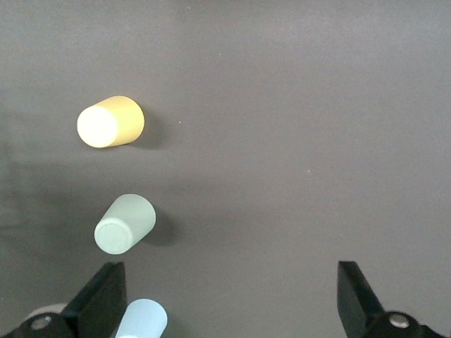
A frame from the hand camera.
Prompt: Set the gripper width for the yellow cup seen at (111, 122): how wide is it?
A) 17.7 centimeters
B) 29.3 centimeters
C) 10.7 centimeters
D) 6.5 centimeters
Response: D

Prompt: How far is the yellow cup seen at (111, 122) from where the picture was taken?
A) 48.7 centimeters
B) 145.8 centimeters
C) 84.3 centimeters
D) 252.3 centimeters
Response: A

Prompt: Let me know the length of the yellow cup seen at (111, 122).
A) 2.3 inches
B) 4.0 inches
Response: B

